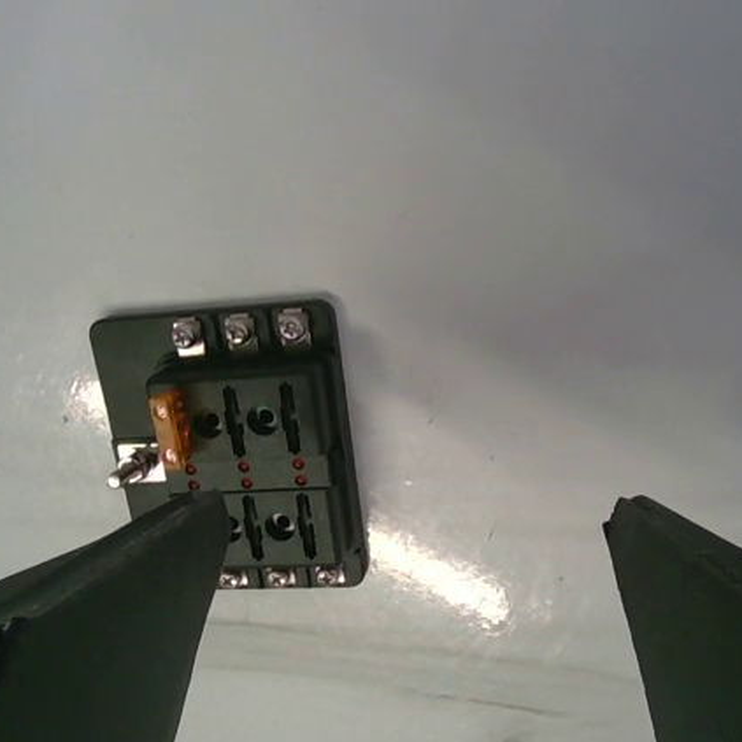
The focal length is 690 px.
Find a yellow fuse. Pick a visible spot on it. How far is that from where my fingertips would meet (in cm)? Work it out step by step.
Where the fingertips would meet: at (405, 509), depth ≈ 14.9 cm
Yellow fuse: at (167, 407), depth ≈ 17.3 cm
Ahead = object depth - fingertip depth = 17.3 - 14.9 = 2.4 cm
Right of the fingertips ≈ -6.1 cm
Down from the fingertips ≈ -2.2 cm
Distance = √(ahead² + right² + down²) = √(2.4² + (-6.1)² + (-2.2)²) = 6.9 cm
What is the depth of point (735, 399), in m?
0.184
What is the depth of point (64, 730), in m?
0.084
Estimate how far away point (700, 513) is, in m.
0.194
